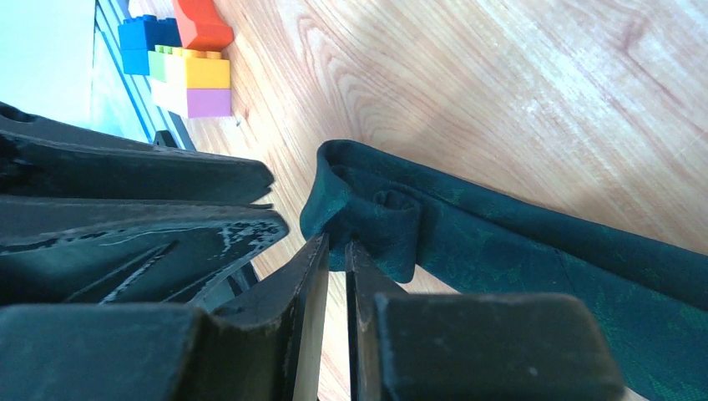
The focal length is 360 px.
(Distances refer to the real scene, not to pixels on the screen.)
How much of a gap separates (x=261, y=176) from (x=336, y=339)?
0.431 ft

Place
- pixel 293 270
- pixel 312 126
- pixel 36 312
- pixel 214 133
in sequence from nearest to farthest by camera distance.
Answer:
pixel 36 312
pixel 293 270
pixel 312 126
pixel 214 133

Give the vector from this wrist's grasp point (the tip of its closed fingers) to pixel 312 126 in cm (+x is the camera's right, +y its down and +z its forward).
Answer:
(-1.5, -5.8, 5.1)

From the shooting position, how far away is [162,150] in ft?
0.411

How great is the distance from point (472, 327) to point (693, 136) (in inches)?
4.14

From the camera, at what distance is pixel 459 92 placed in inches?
5.37

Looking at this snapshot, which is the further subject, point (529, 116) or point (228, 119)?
point (228, 119)

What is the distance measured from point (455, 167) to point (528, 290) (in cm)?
5.3

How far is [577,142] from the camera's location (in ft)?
0.370

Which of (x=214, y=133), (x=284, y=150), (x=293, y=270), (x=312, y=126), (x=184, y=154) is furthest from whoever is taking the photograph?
(x=214, y=133)

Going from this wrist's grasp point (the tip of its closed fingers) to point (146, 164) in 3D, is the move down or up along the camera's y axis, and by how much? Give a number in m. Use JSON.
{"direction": "up", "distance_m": 0.029}

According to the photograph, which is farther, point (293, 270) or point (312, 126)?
point (312, 126)

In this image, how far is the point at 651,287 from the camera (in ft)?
0.332

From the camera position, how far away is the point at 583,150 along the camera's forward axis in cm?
11.2

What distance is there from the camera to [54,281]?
0.327 ft

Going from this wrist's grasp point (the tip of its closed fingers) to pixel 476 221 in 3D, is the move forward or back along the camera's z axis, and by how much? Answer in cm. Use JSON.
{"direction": "back", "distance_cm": 1.8}

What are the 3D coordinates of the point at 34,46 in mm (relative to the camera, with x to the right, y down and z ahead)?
(-377, -182, 424)

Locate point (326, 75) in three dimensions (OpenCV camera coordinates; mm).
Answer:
(-12, -63, 184)

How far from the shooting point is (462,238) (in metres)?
0.135

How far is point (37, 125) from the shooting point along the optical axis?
0.368 feet

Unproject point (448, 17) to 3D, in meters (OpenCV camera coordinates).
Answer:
(0.037, -0.068, 0.133)

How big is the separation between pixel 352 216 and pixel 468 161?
0.164 ft

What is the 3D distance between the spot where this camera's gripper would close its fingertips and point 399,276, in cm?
3.0

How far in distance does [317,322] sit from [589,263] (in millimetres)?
87

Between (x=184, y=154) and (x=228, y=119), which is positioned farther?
(x=228, y=119)

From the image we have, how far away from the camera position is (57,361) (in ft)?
0.100
